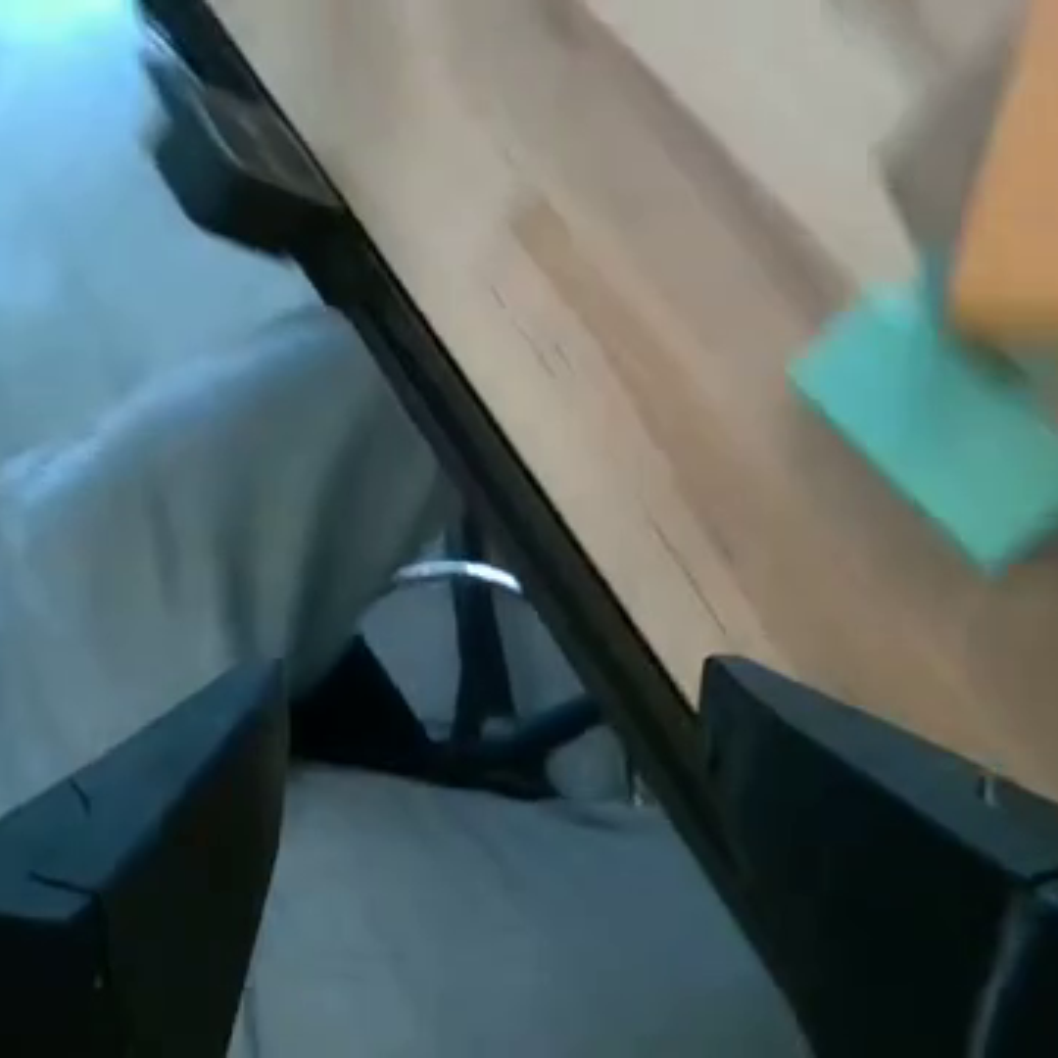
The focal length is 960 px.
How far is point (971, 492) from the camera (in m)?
0.195
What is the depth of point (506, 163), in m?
0.285
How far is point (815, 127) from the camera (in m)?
0.233
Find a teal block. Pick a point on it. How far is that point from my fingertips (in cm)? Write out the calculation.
Where the fingertips would meet: at (509, 694), depth ≈ 10.9 cm
Teal block: at (941, 421), depth ≈ 19.8 cm
Ahead = object depth - fingertip depth = 19.8 - 10.9 = 8.9 cm
Right of the fingertips ≈ 9.9 cm
Down from the fingertips ≈ -4.1 cm
Total distance = sqrt(ahead^2 + right^2 + down^2) = sqrt(8.9^2 + 9.9^2 + (-4.1)^2) = 13.9 cm
